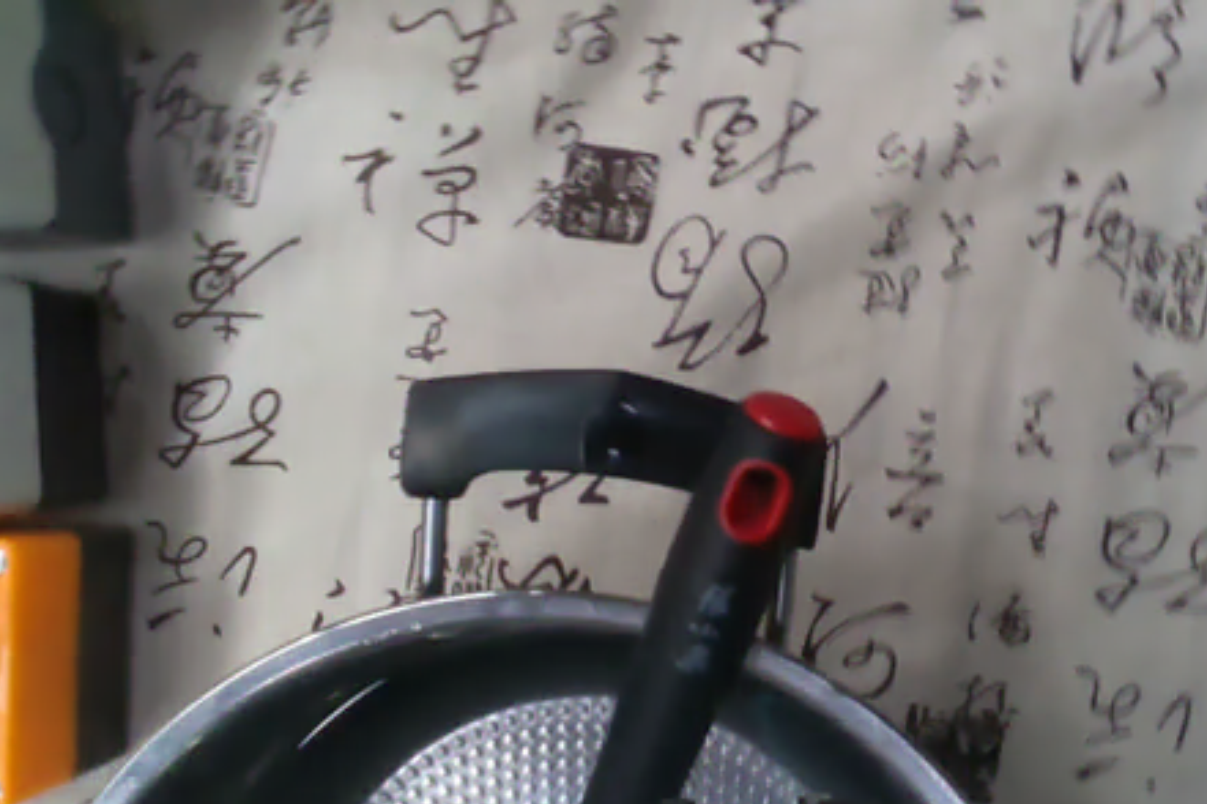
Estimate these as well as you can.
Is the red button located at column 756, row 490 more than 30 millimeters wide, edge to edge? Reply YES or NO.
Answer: NO
